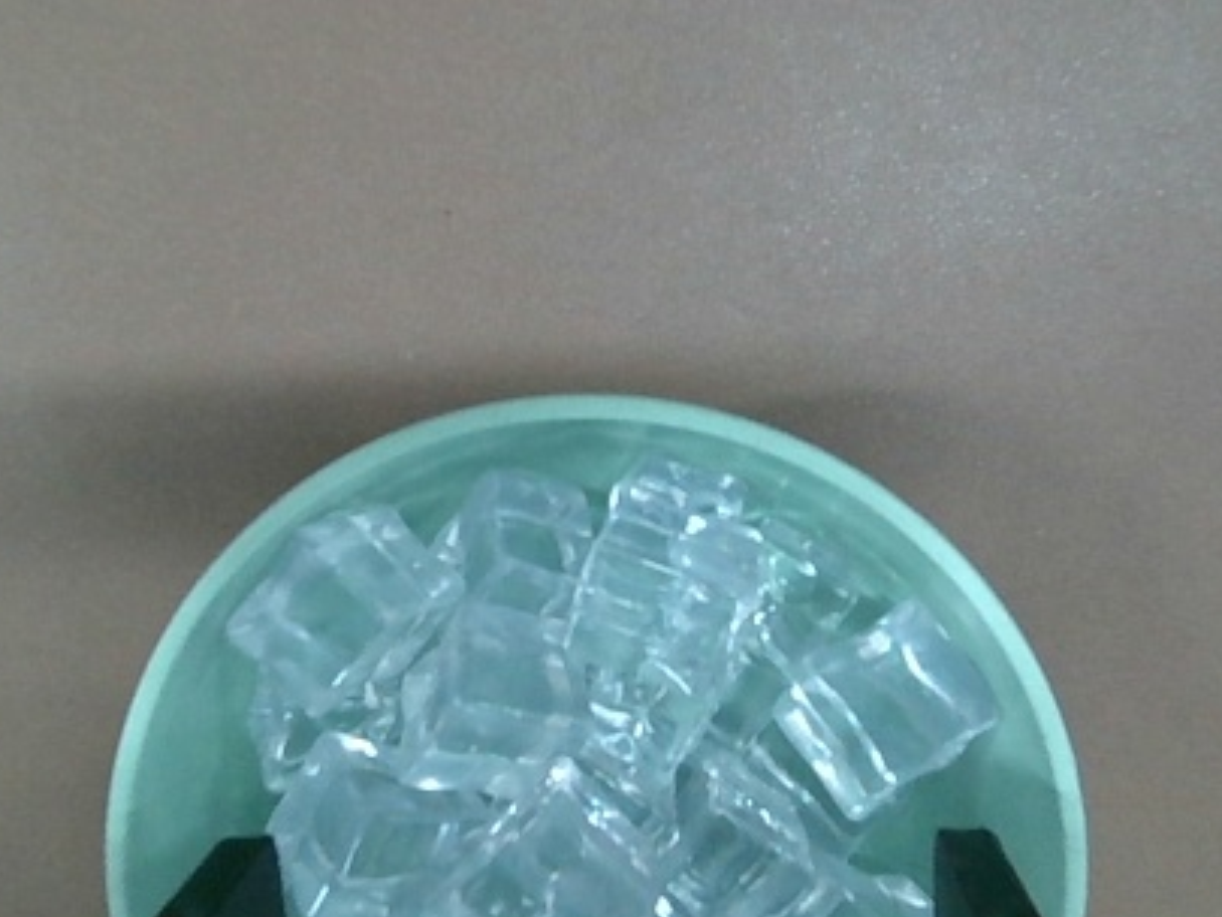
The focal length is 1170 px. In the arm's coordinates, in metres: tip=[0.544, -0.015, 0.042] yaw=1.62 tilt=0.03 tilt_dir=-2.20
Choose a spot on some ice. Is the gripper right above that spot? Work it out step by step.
Ice: at (607, 821)
Where the gripper would land: (615, 822)
Gap right in the image ≈ -0.001 m
Gap up in the image ≈ 0.000 m
Image right, in the arm's axes = (cos(yaw), sin(yaw)) = (cos(1.62), sin(1.62)) = (-0.049, 0.999)
Image up, in the arm's axes = (-sin(yaw), cos(yaw)) = (-0.999, -0.049)
Move = gap right × image right + gap up × image up = -0.001 × (-0.049, 0.999) + 0.000 × (-0.999, -0.049) = (0.000, -0.001) m
Goal = tip + move = (0.544, -0.015) + (0.000, -0.001) = (0.544, -0.016) m
Length of the move = √(0.000² + (-0.001)²) = 0.001 m
Lined up (within 0.02 m)? 0.001 < 0.02, so yes
